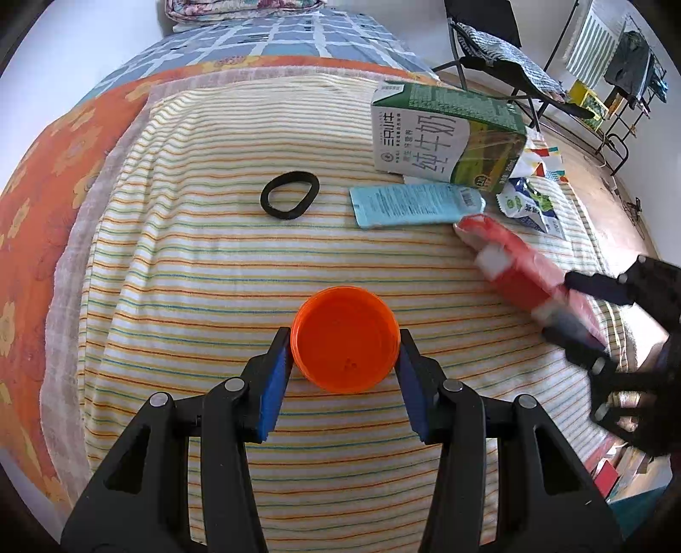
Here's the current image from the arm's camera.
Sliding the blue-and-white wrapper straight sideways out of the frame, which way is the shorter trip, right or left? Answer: right
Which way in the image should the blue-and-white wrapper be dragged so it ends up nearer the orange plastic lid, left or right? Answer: left
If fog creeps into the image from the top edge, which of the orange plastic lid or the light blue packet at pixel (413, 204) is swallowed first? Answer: the light blue packet
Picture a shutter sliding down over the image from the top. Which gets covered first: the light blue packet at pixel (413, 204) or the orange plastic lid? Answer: the light blue packet
